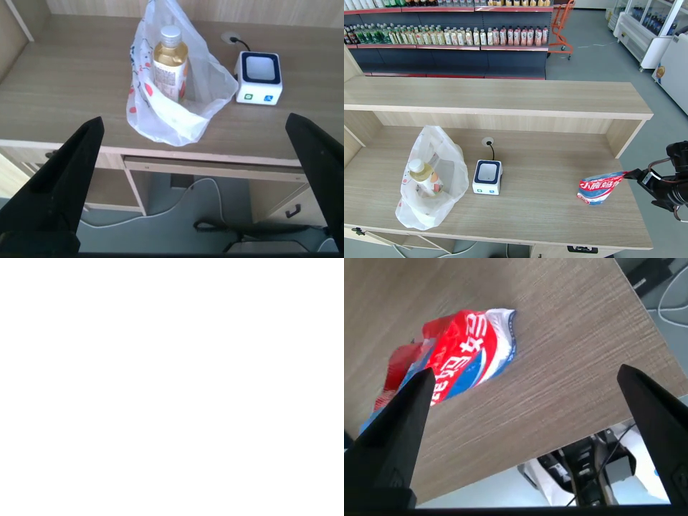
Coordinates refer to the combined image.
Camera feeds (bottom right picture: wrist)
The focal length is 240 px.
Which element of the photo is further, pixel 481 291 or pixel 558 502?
pixel 558 502

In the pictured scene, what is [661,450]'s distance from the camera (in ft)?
0.30

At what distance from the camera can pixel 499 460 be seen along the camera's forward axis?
30.9cm

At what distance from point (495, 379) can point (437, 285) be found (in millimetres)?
120

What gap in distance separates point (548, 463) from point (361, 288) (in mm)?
881

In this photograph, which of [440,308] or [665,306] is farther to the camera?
[665,306]

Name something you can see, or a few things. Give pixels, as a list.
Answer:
- snack bag (468, 347)

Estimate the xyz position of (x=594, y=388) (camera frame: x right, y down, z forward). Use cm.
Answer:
(7.8, 0.2, 23.6)

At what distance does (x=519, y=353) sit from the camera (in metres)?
0.25

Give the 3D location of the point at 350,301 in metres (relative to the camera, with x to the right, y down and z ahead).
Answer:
(-0.220, -0.114, 0.298)

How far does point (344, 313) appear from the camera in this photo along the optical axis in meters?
0.31

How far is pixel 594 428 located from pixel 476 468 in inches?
6.85

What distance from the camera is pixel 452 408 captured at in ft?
1.00

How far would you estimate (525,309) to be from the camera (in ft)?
0.75

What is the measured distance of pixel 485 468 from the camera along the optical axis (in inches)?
12.68

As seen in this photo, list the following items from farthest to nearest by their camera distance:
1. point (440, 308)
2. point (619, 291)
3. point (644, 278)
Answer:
point (644, 278)
point (440, 308)
point (619, 291)

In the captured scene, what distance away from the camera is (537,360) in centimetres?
24.4

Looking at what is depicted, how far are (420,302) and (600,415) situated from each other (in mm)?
236
